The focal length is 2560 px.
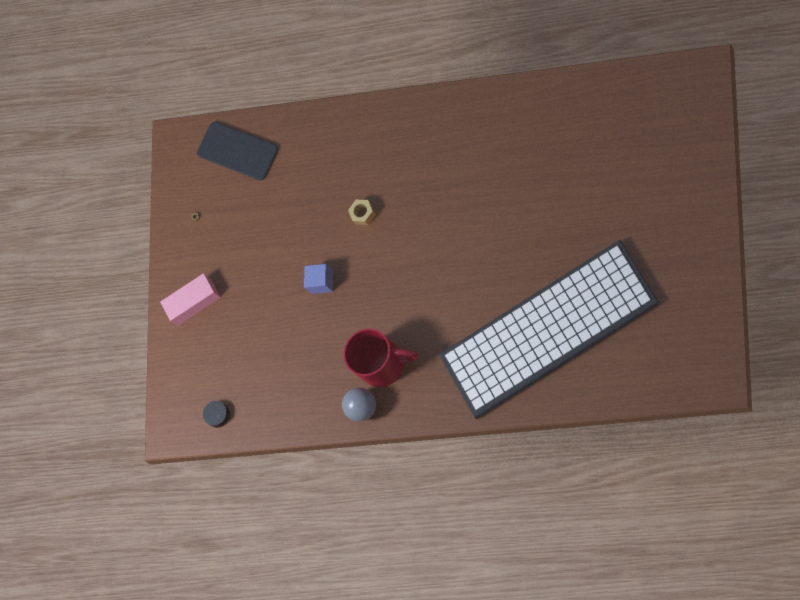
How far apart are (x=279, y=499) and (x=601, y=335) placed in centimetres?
132.4

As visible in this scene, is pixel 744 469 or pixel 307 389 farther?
pixel 744 469

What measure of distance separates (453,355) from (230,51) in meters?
1.61

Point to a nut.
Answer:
(366, 217)

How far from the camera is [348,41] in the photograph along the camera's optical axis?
5573 millimetres

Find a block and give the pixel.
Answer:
(318, 278)

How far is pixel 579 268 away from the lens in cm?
423.3

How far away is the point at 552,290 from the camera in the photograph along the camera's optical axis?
13.890ft

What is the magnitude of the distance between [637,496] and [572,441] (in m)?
0.18

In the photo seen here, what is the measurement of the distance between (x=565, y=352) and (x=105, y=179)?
5.830 feet

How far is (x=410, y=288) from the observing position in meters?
4.33

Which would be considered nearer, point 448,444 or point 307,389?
point 307,389

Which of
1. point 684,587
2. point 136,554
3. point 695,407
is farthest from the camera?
point 136,554

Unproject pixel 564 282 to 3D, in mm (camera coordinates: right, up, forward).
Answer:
(272, 29, 4231)

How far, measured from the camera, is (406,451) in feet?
17.26

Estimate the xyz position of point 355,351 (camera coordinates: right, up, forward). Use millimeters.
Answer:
(-75, -87, 4298)

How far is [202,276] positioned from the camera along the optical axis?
14.541 ft

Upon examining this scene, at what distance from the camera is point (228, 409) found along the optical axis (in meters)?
4.38

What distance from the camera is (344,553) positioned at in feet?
17.20
